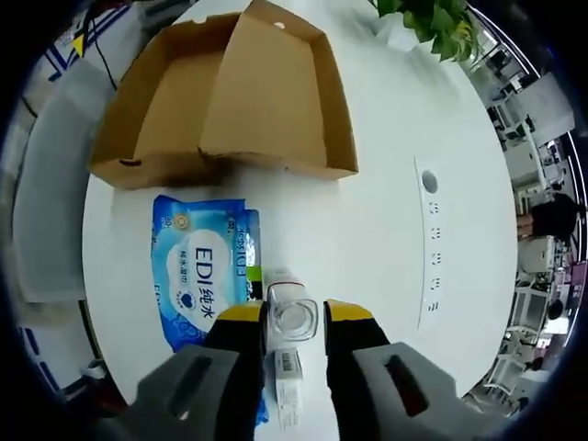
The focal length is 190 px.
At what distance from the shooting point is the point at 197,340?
0.162 meters

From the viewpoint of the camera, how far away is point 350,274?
22.9 cm

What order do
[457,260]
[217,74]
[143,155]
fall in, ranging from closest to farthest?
[217,74] → [143,155] → [457,260]

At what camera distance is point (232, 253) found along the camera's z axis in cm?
17.3

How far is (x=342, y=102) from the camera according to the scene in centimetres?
21.6

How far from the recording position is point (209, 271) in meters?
0.169

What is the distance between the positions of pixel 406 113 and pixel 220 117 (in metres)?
0.332

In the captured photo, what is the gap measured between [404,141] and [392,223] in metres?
0.150

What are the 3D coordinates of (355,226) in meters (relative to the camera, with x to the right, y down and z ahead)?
(0.077, 0.012, 0.238)

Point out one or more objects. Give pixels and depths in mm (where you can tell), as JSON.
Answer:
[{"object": "cable port", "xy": [429, 181]}, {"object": "pack", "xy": [205, 271], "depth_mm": 169}, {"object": "small clear bottle", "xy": [292, 323]}, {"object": "box", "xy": [230, 92], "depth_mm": 155}]

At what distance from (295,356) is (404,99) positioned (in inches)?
18.65

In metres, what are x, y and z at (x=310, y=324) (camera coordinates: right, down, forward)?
(0.008, 0.060, 0.096)

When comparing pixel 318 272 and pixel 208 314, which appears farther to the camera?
pixel 318 272

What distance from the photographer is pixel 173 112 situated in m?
0.222

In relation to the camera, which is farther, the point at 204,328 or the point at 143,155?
the point at 143,155

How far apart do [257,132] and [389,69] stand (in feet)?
1.253

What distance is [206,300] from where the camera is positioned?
0.166 metres

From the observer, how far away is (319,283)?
222 millimetres
